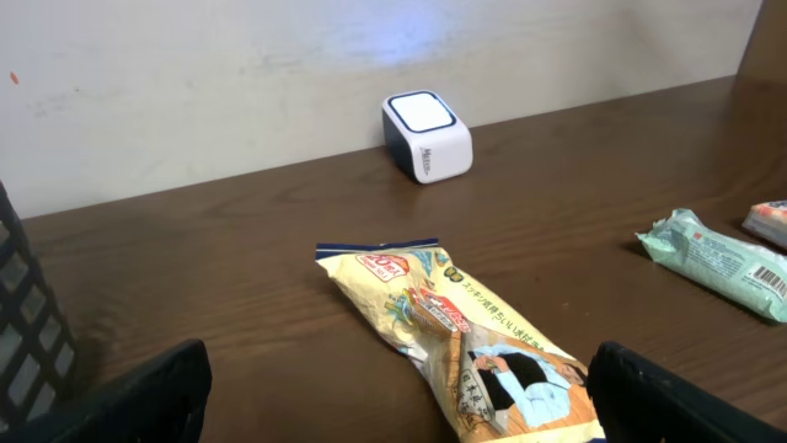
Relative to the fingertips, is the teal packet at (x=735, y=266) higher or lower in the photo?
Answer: Higher.
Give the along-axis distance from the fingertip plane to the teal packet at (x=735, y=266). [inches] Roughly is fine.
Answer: 7 in.
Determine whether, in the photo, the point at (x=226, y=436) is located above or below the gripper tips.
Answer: Below.
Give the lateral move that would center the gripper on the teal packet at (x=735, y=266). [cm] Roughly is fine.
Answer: Right 26 cm.
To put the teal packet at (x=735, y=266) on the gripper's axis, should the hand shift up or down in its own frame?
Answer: Down.
